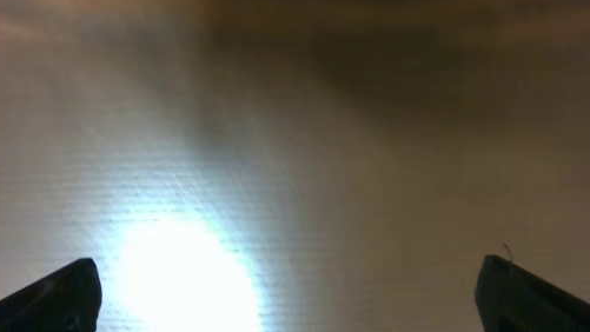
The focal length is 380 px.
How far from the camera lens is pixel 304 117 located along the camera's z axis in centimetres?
15.5

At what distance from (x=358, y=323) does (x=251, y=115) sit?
10.8 cm

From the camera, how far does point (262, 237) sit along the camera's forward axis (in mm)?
166

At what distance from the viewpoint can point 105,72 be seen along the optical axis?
0.143 m

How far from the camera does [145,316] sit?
16.9 centimetres

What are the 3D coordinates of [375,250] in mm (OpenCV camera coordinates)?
(35, 37, 173)

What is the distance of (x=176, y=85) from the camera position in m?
0.147

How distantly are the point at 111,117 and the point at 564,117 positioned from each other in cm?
19.0

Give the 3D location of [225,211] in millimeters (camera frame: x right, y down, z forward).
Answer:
(-29, 19, 162)

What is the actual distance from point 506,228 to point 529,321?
0.359 ft

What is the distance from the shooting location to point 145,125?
0.150 meters

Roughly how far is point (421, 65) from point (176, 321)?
153 mm

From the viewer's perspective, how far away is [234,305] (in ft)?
0.565

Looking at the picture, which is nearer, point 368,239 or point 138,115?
point 138,115

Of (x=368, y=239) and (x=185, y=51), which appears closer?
(x=185, y=51)

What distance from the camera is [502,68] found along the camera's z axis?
158mm

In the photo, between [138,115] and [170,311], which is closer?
[138,115]

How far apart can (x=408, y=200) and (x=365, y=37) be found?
72 mm

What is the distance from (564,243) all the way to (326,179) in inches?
4.62

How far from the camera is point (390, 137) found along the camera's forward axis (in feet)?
0.527

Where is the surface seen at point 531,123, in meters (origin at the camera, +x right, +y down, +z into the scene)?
(0.102, -0.019, 0.165)
